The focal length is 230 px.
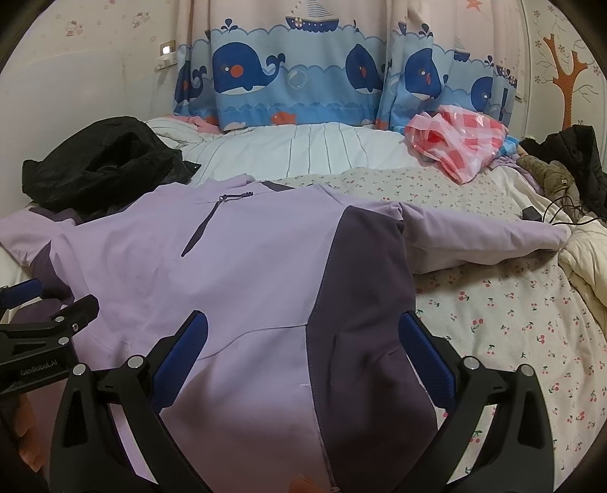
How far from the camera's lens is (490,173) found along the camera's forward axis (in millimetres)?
514

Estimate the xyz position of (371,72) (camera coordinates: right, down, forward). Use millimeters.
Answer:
(295, -742, 748)

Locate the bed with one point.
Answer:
(511, 323)

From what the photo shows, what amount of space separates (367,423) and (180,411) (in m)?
0.127

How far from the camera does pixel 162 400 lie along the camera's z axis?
0.058 m

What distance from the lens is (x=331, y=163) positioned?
1.885 ft

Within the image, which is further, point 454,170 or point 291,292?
point 454,170

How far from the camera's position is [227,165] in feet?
1.965

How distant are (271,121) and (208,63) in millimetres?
415

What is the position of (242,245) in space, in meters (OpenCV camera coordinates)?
(-0.056, -0.001, 0.212)

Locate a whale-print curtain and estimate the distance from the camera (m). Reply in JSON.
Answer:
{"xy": [303, 76], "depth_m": 0.749}

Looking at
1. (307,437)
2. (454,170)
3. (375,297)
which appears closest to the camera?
(307,437)

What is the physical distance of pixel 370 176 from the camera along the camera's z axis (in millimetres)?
508

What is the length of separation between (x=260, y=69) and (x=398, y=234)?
920 mm

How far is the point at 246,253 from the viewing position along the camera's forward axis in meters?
0.203

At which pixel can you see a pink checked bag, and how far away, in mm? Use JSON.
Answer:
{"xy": [458, 147], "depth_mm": 516}

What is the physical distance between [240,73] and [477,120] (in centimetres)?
93.5

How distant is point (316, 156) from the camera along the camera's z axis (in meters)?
0.600

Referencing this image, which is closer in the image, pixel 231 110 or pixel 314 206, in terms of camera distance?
pixel 314 206

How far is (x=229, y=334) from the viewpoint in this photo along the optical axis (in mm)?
151
